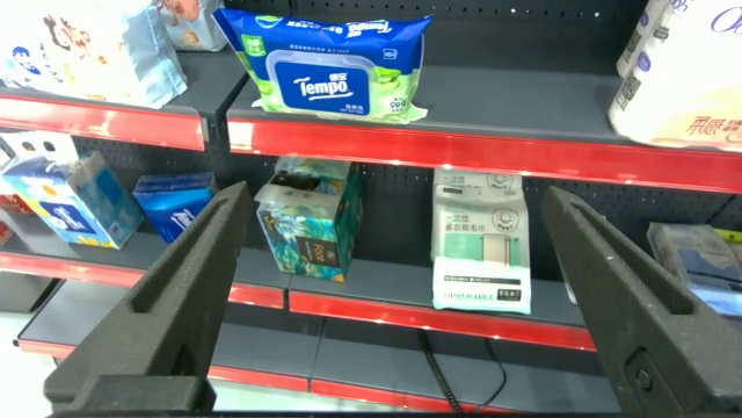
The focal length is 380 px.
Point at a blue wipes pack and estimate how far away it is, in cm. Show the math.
Position in the image: (331, 64)
Edge pixels: (242, 64), (421, 70)
Size in the image = √((421 - 242)² + (70 - 64)²) = 179 px
Real size ≈ 17.8 cm
Depth = focal length · real size / size in the image = 380 · 17.8 / 179 = 37.8 cm
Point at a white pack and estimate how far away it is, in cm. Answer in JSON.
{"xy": [481, 238], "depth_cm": 67.5}
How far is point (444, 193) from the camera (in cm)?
71.6
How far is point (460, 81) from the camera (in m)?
0.463
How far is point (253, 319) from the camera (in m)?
1.003
